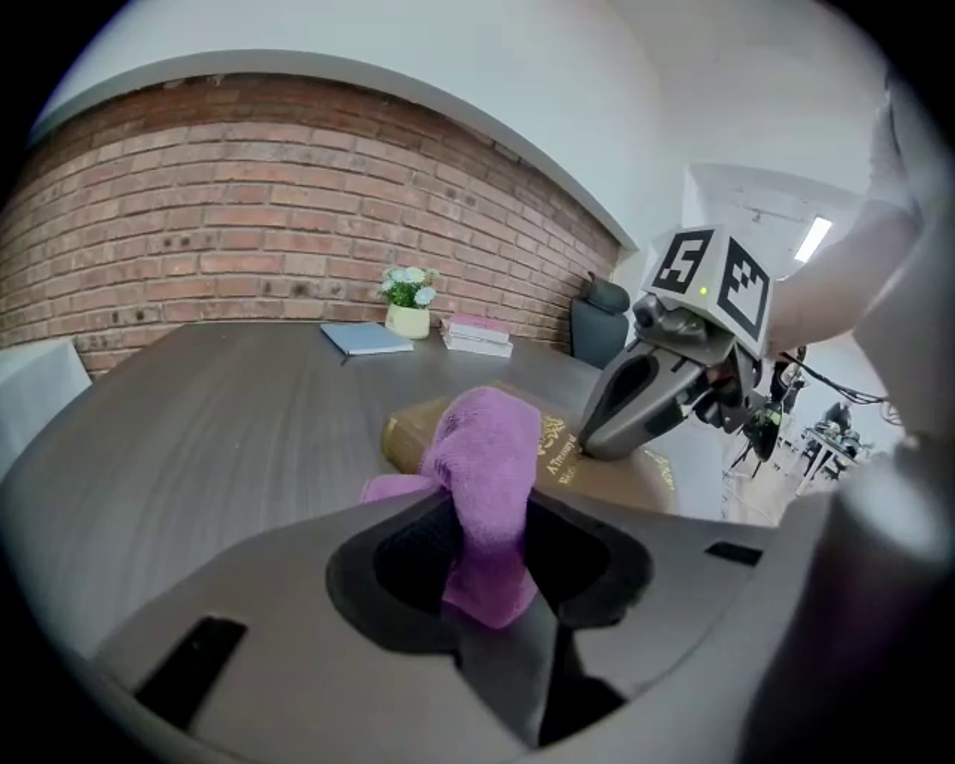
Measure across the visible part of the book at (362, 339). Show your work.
Physical size ~ 16.6 cm
Edges: (330, 339), (408, 339)
Size in the image = 408 - 330 = 78 px
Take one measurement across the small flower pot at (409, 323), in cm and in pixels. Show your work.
Physical size ~ 10.9 cm
Edges: (387, 319), (428, 325)
Size in the image = sqrt((428 - 387)**2 + (325 - 319)**2) = 41 px
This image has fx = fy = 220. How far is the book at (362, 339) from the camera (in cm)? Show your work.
Distance from the camera = focal length * physical size / size in the image = 220 * 16.6 / 78 = 46.8 cm
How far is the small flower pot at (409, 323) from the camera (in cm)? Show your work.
Distance from the camera = focal length * physical size / size in the image = 220 * 10.9 / 41 = 58.5 cm
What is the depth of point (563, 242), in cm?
91.4
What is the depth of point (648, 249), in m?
1.050
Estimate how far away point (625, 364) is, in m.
0.181
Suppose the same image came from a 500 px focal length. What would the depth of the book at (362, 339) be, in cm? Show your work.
Distance from the camera = focal length * physical size / size in the image = 500 * 16.6 / 78 = 106.4 cm
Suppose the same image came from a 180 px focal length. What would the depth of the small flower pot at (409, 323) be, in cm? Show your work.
Distance from the camera = focal length * physical size / size in the image = 180 * 10.9 / 41 = 47.9 cm
